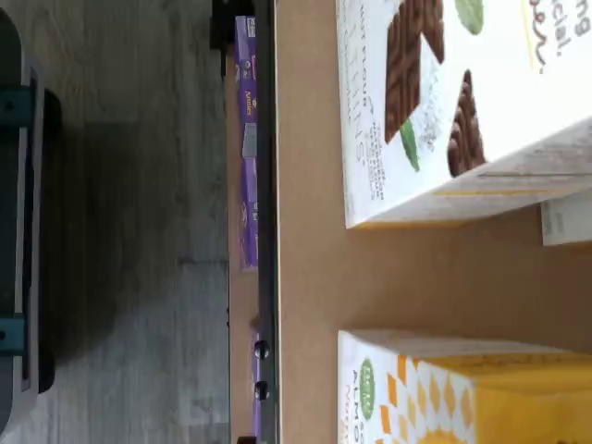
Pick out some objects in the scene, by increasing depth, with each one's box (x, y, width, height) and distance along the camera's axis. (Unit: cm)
1. white box: [337, 0, 255, 228], 13.2 cm
2. yellow and white box: [338, 331, 254, 113], 15.7 cm
3. white box: [541, 190, 51, 56], 24.4 cm
4. gray plastic cart: [0, 8, 61, 428], 58.6 cm
5. purple box: [240, 157, 18, 112], 70.1 cm
6. purple box: [235, 16, 22, 141], 71.5 cm

